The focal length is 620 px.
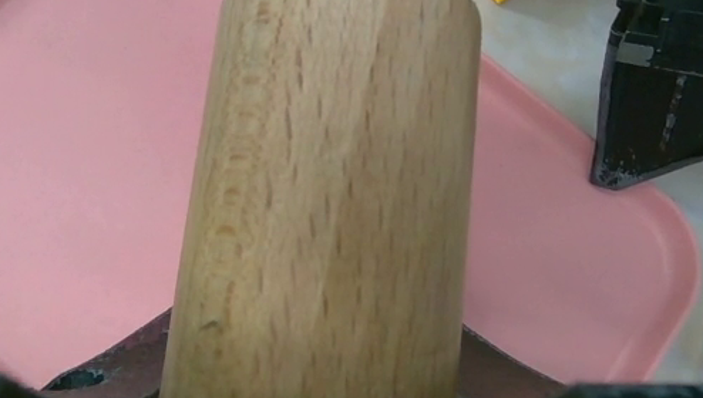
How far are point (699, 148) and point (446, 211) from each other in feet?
0.643

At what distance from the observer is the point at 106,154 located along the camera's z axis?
0.241m

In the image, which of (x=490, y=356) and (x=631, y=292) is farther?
(x=631, y=292)

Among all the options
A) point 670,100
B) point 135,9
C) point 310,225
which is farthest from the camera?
point 135,9

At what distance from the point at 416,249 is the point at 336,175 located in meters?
0.011

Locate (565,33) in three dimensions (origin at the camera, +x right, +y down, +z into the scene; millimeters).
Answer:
(98, -76, 283)

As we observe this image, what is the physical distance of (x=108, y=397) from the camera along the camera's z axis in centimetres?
6.7

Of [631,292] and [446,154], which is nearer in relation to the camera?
[446,154]

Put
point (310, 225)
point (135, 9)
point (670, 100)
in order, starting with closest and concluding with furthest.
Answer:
point (310, 225) < point (670, 100) < point (135, 9)

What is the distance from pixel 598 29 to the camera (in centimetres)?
28.6

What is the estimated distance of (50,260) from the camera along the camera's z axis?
0.231 m

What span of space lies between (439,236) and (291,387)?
0.022m

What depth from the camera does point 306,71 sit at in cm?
6.4

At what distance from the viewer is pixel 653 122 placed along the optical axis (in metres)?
0.223

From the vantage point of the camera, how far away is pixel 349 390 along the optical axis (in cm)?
5.6

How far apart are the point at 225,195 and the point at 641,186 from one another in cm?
25.3

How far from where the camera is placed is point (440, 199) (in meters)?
0.066

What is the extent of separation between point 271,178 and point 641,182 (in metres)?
0.252

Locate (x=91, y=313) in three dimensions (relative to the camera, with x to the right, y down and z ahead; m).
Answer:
(-0.099, 0.043, 0.231)

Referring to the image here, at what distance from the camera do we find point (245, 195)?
61 millimetres

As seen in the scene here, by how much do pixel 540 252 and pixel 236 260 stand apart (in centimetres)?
22.3

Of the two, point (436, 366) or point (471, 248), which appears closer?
point (436, 366)

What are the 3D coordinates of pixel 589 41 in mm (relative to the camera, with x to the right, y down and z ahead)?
(109, -72, 284)
